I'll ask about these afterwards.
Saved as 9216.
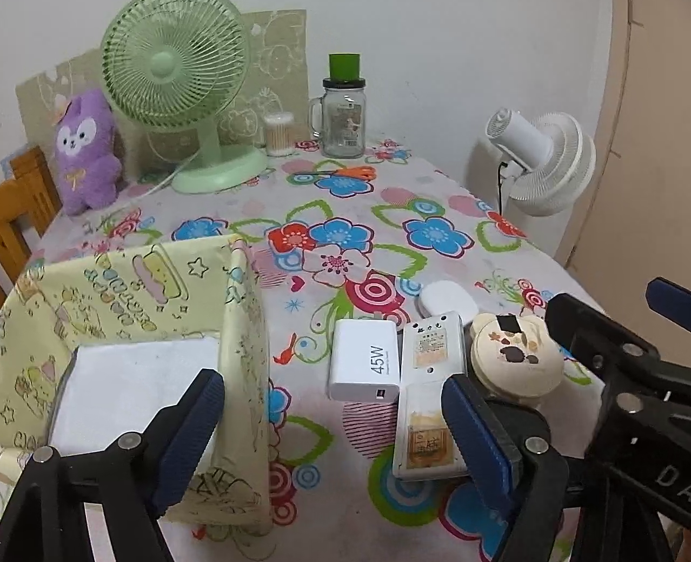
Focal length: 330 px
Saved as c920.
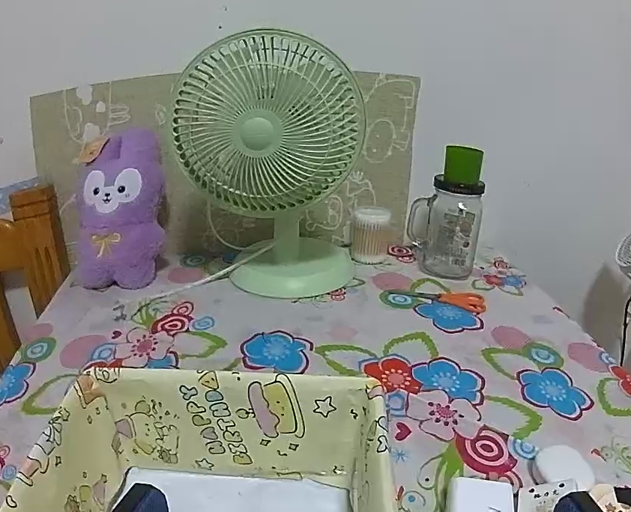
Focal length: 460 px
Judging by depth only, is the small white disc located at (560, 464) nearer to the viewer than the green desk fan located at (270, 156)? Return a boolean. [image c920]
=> true
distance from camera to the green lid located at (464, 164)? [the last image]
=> 591 mm
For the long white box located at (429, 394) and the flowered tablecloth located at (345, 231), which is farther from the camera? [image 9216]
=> the flowered tablecloth
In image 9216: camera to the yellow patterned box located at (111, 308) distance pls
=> 207 mm
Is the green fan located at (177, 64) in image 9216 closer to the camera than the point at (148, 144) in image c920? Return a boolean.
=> true
